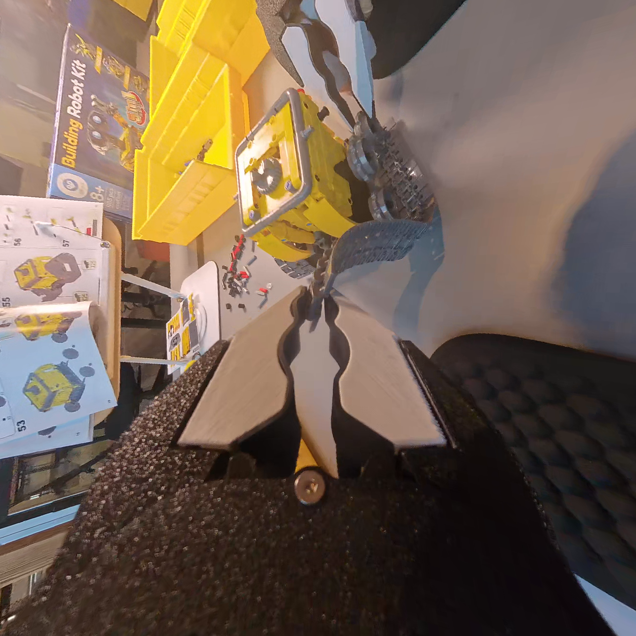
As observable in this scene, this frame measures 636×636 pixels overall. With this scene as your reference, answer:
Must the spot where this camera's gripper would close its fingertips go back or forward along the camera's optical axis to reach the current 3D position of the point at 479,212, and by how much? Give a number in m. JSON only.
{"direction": "forward", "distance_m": 0.066}

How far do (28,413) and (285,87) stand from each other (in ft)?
1.840

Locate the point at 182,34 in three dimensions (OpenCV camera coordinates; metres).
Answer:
(-0.282, -0.589, 0.555)

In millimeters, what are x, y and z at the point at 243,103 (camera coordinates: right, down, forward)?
(-129, -373, 463)

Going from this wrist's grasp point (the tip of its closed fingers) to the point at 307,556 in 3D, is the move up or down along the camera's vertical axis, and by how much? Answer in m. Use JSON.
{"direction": "down", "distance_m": 0.053}

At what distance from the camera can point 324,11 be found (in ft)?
0.709

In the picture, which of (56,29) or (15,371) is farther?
(56,29)

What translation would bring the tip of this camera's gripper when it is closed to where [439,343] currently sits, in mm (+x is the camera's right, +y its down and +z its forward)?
(105, 37, 79)

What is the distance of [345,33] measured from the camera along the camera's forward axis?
216mm

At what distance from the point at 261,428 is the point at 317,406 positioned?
262mm

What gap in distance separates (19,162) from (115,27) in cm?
52.6

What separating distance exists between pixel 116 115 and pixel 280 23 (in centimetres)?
53.2

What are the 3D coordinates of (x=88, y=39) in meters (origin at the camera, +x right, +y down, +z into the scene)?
(-0.443, -0.539, 0.516)

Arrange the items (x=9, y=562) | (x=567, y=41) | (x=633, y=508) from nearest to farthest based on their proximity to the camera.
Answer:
(x=633, y=508)
(x=567, y=41)
(x=9, y=562)

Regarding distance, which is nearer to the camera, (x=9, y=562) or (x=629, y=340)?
(x=629, y=340)

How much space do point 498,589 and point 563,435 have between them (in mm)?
173

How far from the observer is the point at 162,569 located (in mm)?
42

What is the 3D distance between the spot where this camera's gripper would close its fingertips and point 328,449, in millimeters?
221

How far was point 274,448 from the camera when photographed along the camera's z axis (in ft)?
0.236

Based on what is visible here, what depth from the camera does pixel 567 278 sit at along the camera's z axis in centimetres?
18.0

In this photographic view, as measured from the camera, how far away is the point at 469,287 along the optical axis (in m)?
0.219

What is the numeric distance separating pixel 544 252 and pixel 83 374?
495mm

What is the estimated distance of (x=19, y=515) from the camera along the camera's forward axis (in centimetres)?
127.8

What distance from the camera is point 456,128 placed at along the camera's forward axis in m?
0.236

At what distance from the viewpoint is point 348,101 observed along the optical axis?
1.051 ft

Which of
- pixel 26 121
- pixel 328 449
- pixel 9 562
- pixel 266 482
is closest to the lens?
pixel 266 482

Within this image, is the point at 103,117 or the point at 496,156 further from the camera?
the point at 103,117
